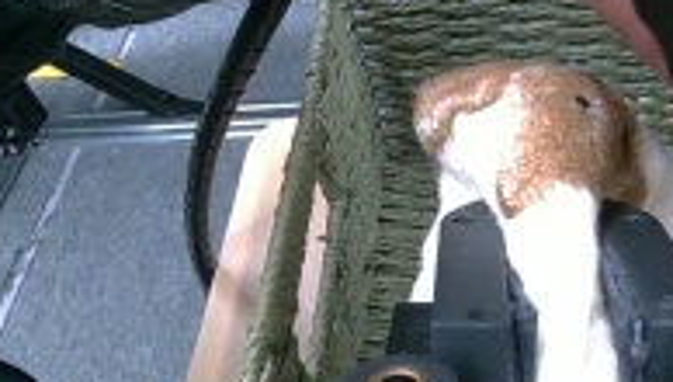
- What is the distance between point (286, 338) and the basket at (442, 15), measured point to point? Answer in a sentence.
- I get 18.0 centimetres.
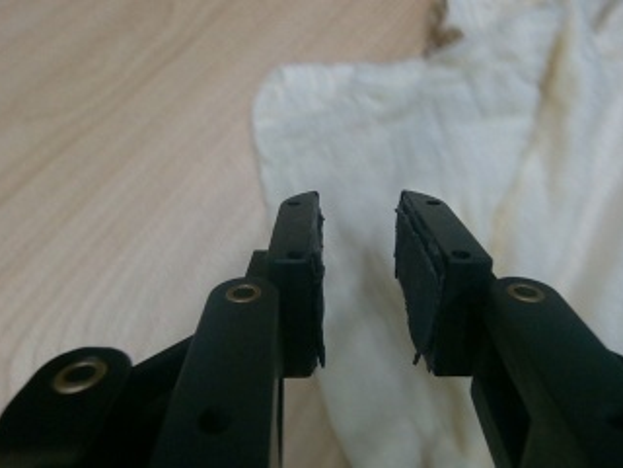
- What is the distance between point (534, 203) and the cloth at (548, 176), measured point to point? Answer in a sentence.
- I get 1.2 centimetres.
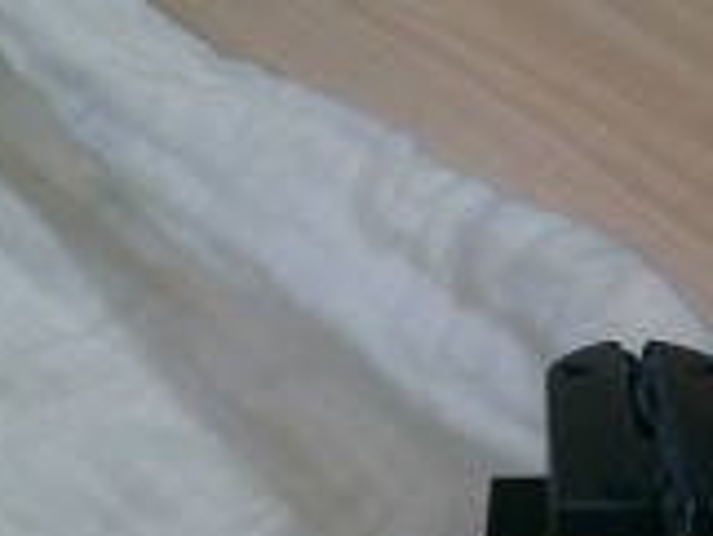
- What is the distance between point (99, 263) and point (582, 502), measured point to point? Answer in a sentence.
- I get 17.0 centimetres.
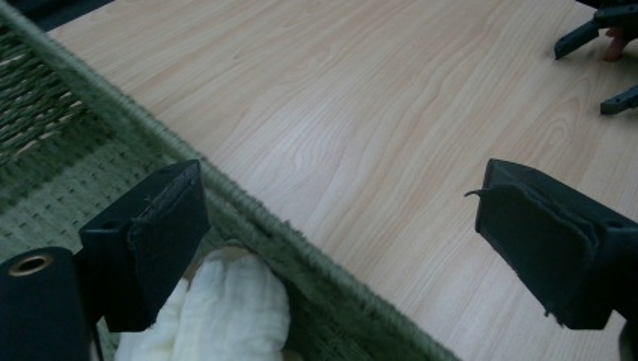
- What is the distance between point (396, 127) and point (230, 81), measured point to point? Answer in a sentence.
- I get 17.0 centimetres.
